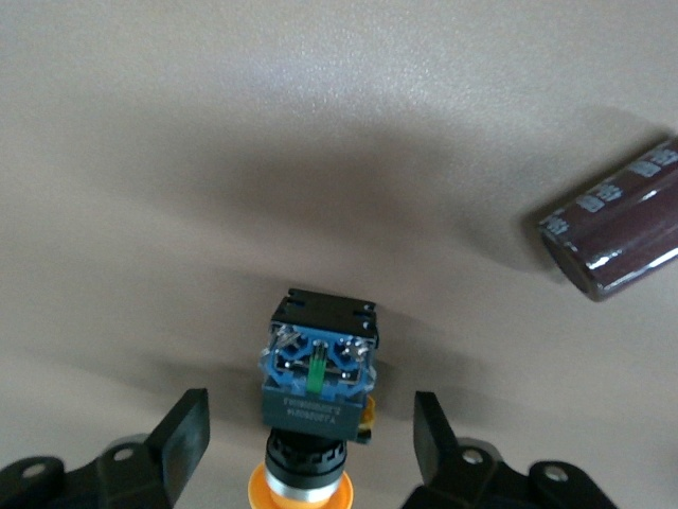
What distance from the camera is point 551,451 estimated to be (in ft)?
0.532

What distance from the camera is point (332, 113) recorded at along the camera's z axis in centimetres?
13.0

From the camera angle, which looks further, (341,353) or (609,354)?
(609,354)

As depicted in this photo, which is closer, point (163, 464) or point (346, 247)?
point (163, 464)

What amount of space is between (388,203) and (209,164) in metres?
0.061

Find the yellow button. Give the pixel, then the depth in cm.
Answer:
[316,395], 13.0 cm

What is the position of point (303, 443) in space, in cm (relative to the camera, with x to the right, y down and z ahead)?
(-1.3, 6.3, 13.8)

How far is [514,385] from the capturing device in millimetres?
154

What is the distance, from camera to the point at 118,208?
0.143 m

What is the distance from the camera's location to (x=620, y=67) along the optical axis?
12.1 centimetres

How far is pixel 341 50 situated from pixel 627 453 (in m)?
0.183

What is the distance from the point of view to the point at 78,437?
175 millimetres

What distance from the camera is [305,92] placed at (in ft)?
0.422

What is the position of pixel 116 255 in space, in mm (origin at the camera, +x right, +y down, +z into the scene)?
(-82, 0, 149)

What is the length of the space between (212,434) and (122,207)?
98 millimetres

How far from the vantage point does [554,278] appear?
0.463 ft

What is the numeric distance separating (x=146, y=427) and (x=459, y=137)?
0.550ft

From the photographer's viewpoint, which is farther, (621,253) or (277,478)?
(277,478)
